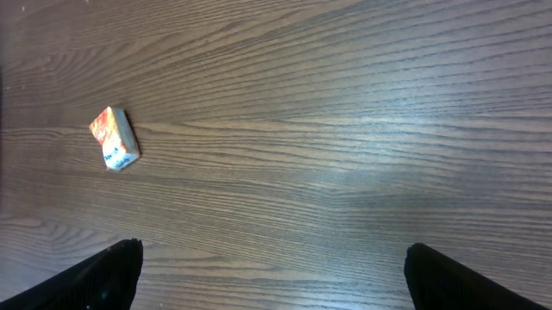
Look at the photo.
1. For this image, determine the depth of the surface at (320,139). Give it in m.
0.293 meters
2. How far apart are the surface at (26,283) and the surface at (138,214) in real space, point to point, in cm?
30.9 centimeters
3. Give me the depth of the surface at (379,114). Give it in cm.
27.0 centimeters
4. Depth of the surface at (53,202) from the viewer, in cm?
46.8 centimeters
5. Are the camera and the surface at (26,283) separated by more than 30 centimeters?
Yep
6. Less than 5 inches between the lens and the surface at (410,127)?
Nope
